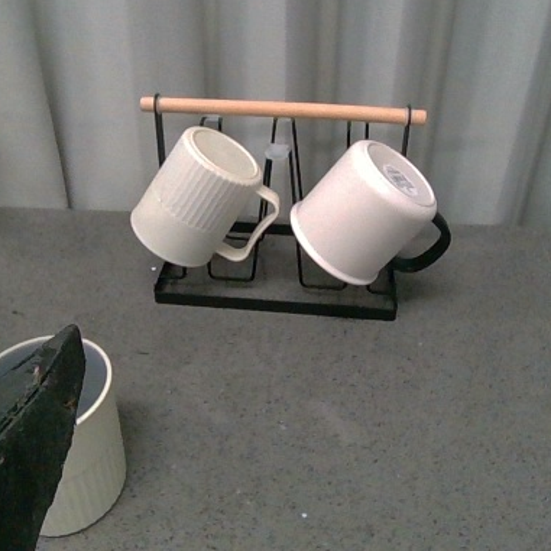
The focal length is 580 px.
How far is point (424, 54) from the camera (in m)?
0.61
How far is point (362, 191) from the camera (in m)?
0.44
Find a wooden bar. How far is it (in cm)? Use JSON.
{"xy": [193, 106], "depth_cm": 51.4}
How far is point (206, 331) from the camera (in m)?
0.51
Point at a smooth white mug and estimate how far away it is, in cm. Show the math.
Location: (208, 178)
Opposite edges: (173, 262), (245, 150)
Span in the image = √((245 - 173)² + (262 - 150)²) = 133 px
Actual span ≈ 11.3 cm
Distance = focal length × actual span / span in the image = 580 × 11.3 / 133 = 49.3 cm
